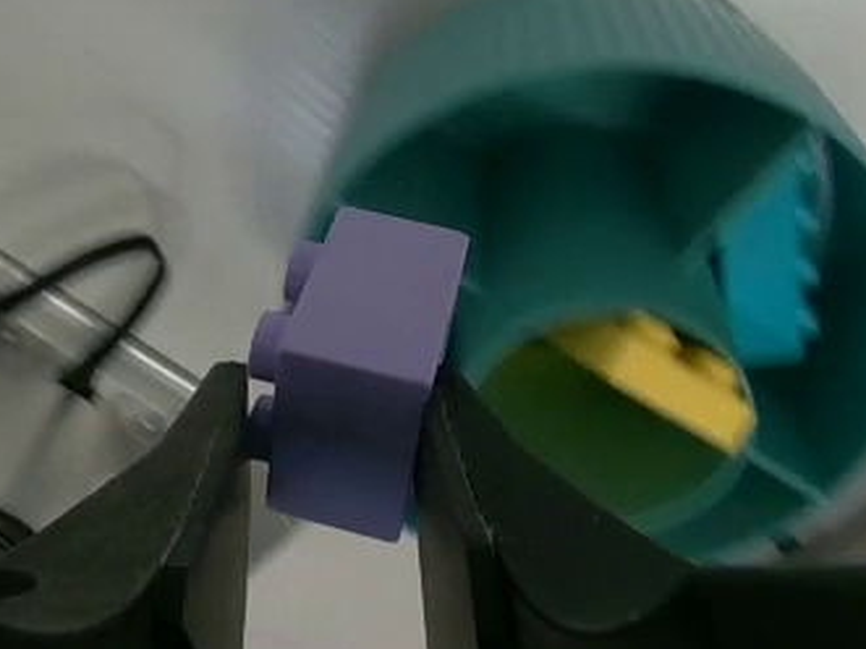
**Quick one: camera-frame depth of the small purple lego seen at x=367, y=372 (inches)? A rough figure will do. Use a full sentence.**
The small purple lego seen at x=367, y=372 is at a depth of 5 in.

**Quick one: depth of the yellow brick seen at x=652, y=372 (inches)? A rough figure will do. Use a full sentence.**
The yellow brick seen at x=652, y=372 is at a depth of 8 in.

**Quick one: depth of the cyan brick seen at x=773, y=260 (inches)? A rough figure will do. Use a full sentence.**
The cyan brick seen at x=773, y=260 is at a depth of 10 in.

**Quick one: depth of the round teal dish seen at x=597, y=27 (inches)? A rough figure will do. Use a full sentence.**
The round teal dish seen at x=597, y=27 is at a depth of 9 in.

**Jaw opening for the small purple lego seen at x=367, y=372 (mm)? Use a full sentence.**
From the image, the width of the small purple lego seen at x=367, y=372 is estimated at 23 mm.

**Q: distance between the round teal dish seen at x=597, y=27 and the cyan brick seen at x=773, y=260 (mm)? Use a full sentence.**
The Euclidean distance from the round teal dish seen at x=597, y=27 to the cyan brick seen at x=773, y=260 measures 85 mm.

